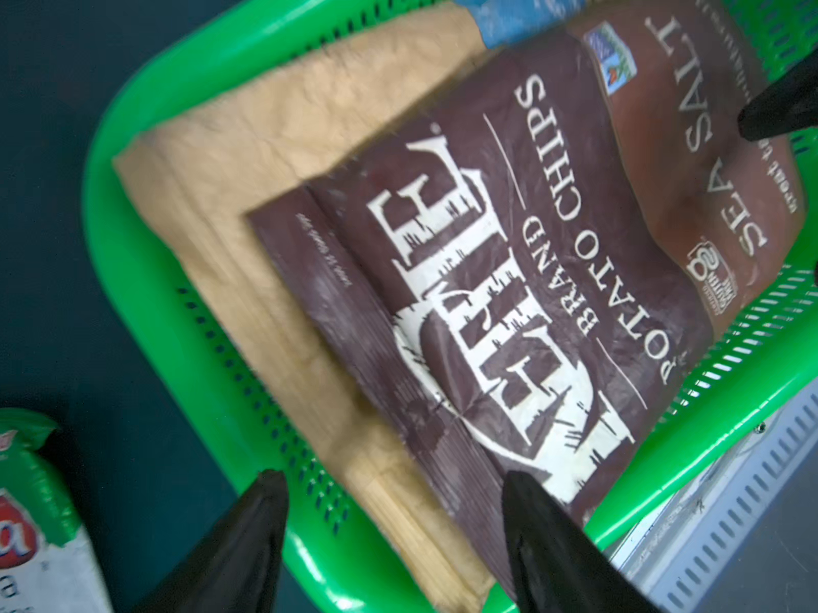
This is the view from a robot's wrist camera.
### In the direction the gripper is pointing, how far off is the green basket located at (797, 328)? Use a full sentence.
In the pointing direction, the distance still to close between the jaws and the green basket located at (797, 328) is 0.09 metres.

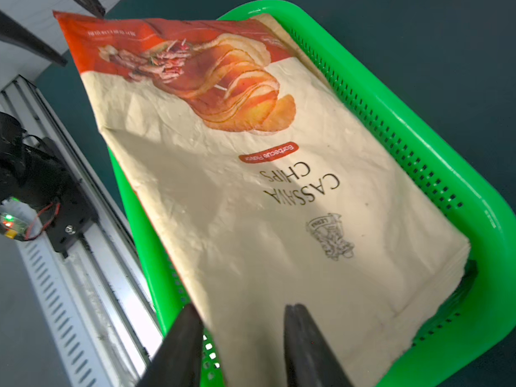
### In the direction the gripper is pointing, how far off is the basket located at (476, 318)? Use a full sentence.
In the pointing direction, the distance still to close between the jaws and the basket located at (476, 318) is 0.06 metres.

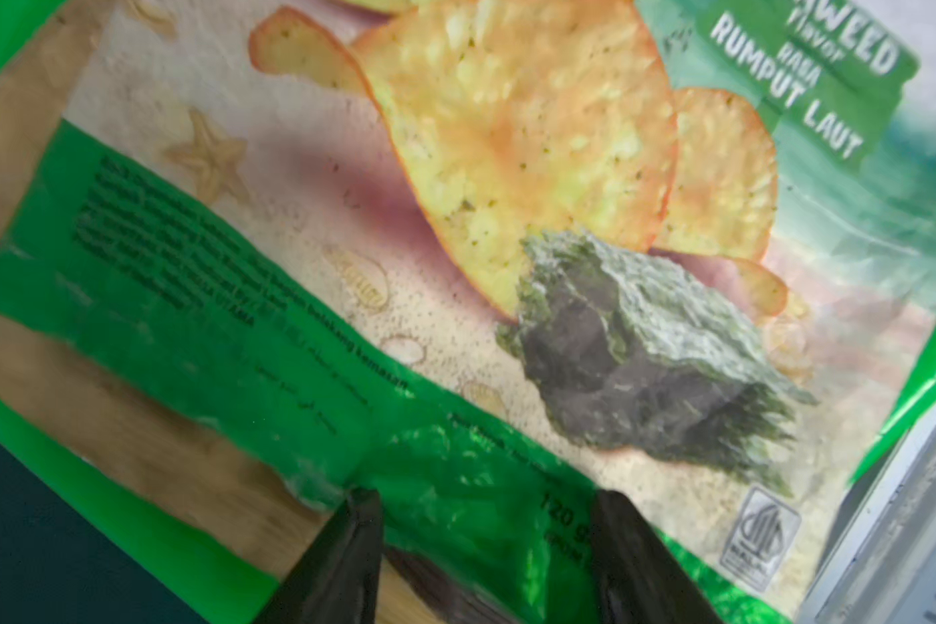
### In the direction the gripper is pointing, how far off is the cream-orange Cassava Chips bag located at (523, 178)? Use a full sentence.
In the pointing direction, the distance still to close between the jaws and the cream-orange Cassava Chips bag located at (523, 178) is 0.03 metres.

